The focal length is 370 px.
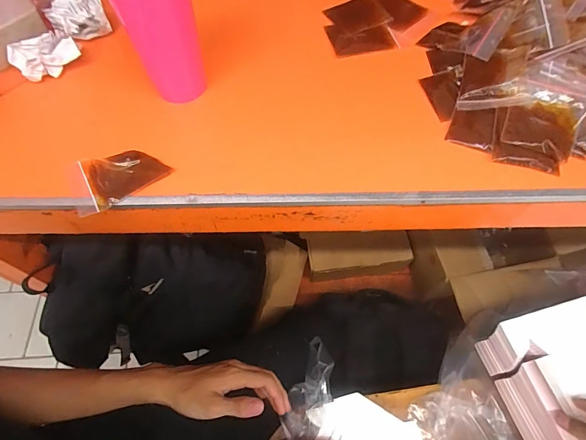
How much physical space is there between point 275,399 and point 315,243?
0.52m

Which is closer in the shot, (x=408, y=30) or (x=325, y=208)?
(x=325, y=208)

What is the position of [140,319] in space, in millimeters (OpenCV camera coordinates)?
(-299, 196, 725)

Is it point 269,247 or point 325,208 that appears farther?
point 269,247

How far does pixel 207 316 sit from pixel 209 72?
19.53 inches

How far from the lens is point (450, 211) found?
0.39m

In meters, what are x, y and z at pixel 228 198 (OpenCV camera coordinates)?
(-0.064, -0.022, 0.366)

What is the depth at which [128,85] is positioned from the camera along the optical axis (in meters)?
0.48

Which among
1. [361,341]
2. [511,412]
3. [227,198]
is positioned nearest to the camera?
[227,198]

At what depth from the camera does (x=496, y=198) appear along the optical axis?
14.28 inches

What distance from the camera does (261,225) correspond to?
0.41 meters

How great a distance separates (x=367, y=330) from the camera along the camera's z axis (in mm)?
741

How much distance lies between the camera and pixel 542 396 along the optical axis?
51.4cm

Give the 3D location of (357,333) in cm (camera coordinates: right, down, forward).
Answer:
(12.9, 22.9, 74.0)

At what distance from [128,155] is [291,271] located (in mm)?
619

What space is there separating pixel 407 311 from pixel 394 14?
538 mm

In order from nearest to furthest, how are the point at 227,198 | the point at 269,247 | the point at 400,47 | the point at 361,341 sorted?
the point at 227,198 < the point at 400,47 < the point at 361,341 < the point at 269,247

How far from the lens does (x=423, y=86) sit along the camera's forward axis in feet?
1.44

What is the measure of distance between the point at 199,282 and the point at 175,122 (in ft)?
1.08

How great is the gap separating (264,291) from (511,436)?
54.5cm

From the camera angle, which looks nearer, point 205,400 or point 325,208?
point 325,208

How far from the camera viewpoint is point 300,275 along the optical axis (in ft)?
3.14

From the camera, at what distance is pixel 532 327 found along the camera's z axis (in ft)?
1.81
